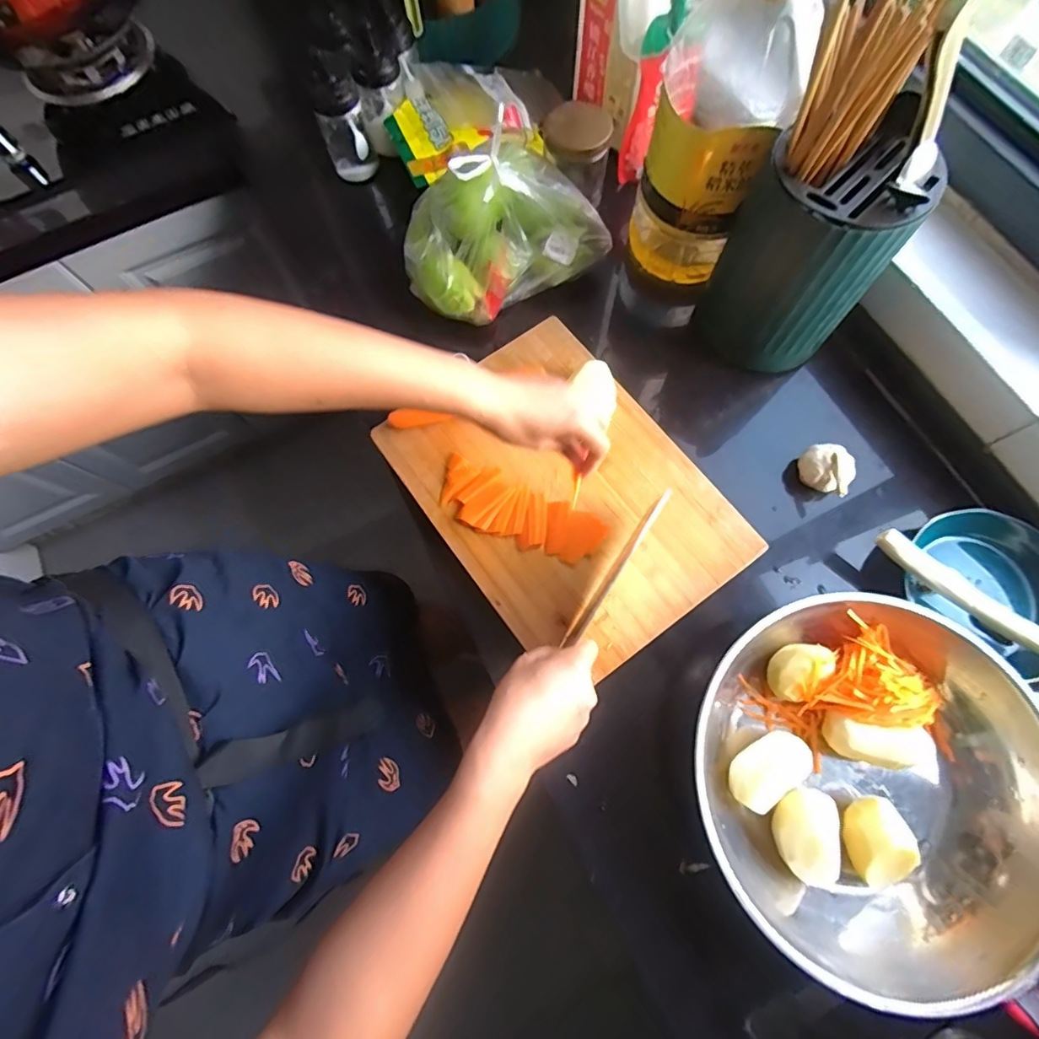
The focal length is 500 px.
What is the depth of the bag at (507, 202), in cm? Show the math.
Edge pixels: (422, 301), (562, 172)
True span ≈ 22.2 cm
Apparent span = √((562 - 422)² + (301 - 172)²) = 190 px
Depth = focal length × true span / apparent span = 500 × 22.2 / 190 = 58.4 cm
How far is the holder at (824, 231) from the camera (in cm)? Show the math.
Edge pixels: (917, 93), (710, 346)
True span ≈ 34.0 cm
Apparent span = √((917 - 710)² + (346 - 93)²) = 327 px
Depth = focal length × true span / apparent span = 500 × 34.0 / 327 = 52.0 cm
